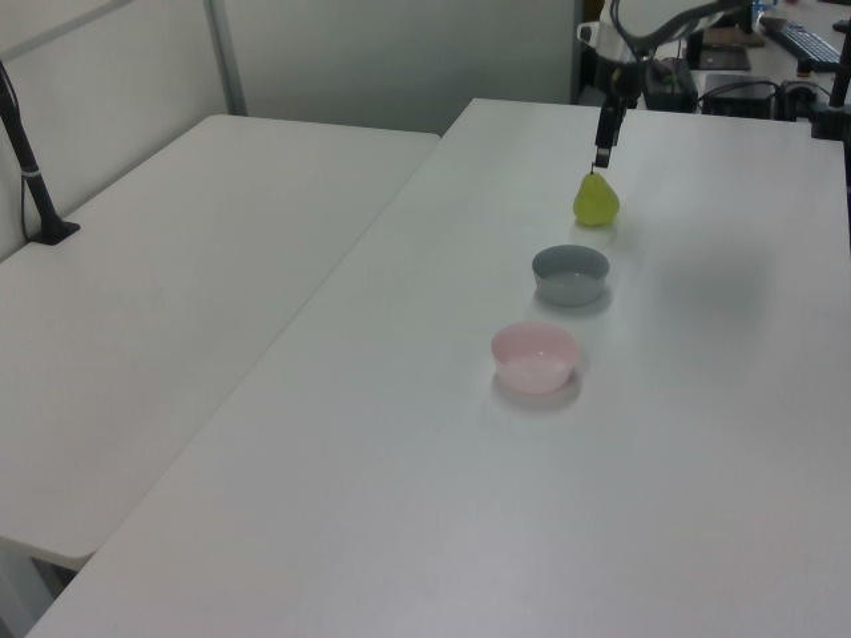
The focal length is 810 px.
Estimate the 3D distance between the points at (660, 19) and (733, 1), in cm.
9.2
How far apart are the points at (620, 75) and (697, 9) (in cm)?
21.9
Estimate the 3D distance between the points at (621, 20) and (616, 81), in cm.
16.3
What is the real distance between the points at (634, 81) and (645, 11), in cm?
19.4
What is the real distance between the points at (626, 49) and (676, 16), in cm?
16.5
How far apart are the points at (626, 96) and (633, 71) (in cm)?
3.9
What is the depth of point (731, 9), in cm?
99.1
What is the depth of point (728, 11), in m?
0.994
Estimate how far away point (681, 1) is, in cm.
101.9
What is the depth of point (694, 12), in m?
1.016
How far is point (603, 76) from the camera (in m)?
1.240
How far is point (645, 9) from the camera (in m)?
1.045
